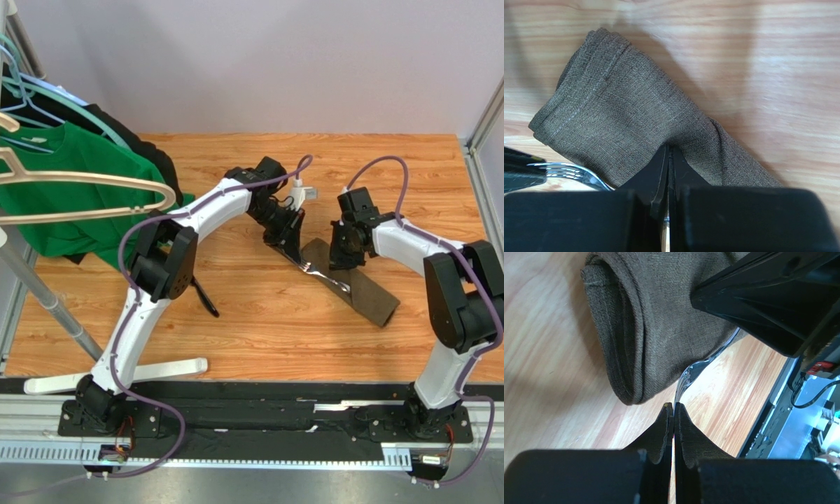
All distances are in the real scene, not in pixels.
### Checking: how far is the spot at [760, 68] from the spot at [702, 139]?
0.05m

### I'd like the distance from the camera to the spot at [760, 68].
0.12m

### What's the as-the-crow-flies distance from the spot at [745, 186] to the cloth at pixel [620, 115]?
0.09m

